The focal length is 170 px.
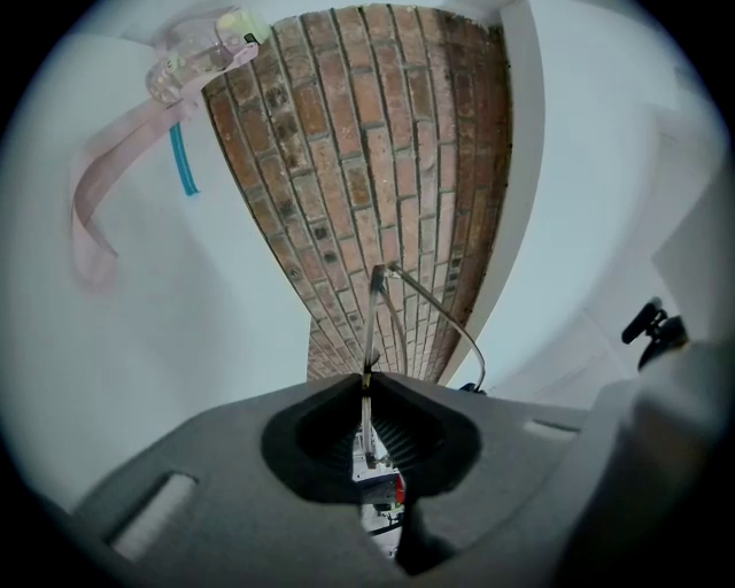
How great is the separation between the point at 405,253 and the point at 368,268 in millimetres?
128

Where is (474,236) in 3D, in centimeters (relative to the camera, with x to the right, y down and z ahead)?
(35.7, -19.3, 52.6)

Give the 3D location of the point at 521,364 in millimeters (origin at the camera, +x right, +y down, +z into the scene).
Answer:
(1409, 673, 1239)

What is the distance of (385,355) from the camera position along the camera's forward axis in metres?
1.03

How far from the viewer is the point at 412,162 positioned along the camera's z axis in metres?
0.35

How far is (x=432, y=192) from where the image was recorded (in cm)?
41.1

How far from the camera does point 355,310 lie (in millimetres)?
676

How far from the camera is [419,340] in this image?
0.97 m

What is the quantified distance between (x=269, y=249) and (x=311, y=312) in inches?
11.52

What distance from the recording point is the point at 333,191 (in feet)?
1.21

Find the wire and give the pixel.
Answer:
(427, 298)

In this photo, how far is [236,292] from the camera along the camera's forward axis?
11.04 inches

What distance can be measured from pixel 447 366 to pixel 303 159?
159.7 centimetres

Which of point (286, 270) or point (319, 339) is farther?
point (319, 339)

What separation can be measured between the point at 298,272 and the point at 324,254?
0.10 m

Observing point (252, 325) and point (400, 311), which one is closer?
point (252, 325)

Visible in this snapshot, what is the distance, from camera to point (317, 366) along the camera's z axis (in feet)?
3.16

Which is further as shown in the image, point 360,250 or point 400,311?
point 400,311
